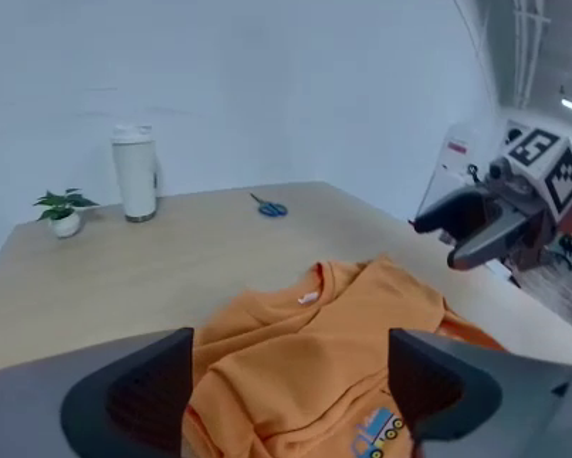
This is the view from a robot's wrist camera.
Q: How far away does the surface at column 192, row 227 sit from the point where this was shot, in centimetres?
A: 42.2
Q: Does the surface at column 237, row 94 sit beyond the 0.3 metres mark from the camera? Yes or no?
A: Yes.
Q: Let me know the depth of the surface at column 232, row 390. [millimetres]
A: 163
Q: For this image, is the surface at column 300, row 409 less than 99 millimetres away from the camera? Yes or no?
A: No.
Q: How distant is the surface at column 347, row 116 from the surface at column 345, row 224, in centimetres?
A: 49.6
